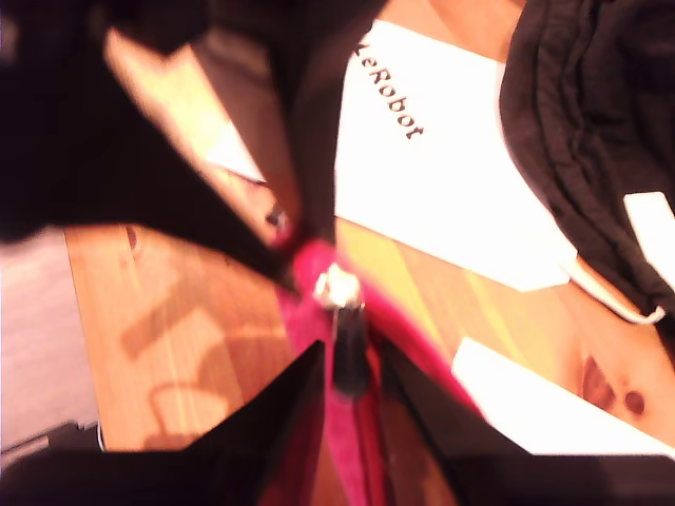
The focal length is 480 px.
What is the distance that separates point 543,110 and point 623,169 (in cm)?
8.2

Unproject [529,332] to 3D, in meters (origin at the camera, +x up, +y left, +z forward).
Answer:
(-0.054, -0.130, 0.337)

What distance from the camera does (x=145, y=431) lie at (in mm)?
301

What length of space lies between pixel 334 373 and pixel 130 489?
0.07 meters

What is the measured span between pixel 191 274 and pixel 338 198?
0.408ft

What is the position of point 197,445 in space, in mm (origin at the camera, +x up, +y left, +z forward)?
(-32, 25, 80)

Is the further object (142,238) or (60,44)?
(142,238)

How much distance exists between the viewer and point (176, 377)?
1.035 ft

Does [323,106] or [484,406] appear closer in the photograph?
[323,106]

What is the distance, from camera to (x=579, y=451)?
30.5 cm

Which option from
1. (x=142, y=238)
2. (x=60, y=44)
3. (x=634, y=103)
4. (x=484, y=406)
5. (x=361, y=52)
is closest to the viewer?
(x=60, y=44)

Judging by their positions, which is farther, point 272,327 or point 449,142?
point 449,142

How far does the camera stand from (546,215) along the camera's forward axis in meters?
0.38

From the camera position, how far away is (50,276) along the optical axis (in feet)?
3.58

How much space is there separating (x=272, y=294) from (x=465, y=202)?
0.17 m

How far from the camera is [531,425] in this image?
31.1 centimetres

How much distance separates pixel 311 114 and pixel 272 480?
0.07 m

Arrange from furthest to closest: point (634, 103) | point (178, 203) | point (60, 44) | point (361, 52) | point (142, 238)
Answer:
point (361, 52) → point (634, 103) → point (142, 238) → point (178, 203) → point (60, 44)

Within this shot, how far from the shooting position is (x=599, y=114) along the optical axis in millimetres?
390

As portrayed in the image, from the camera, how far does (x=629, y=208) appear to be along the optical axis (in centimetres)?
37.8

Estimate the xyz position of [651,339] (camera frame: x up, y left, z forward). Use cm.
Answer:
(-6.0, -21.6, 33.8)

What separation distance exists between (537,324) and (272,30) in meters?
0.31

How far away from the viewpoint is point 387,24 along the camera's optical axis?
0.46 meters
